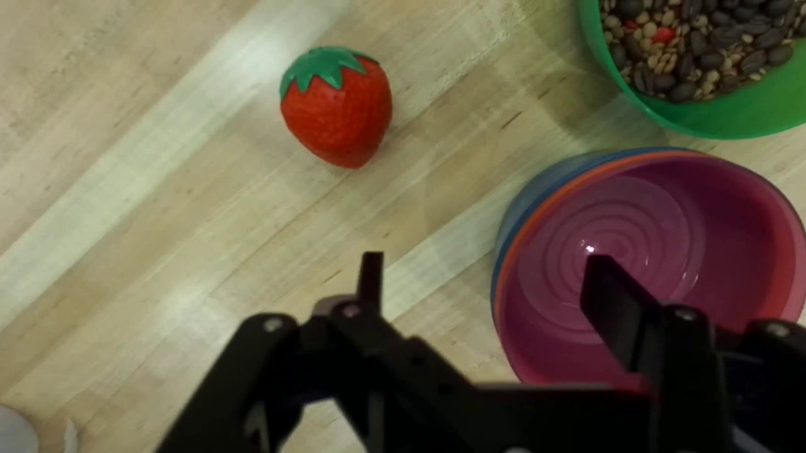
- Planning a pinch grasp: is the strawberry @ (334,85) narrower than the 6.7 cm finger gap?
- yes
- From this vantage point, how far off is the pink bowl? A rough figure will do.
- 22 cm
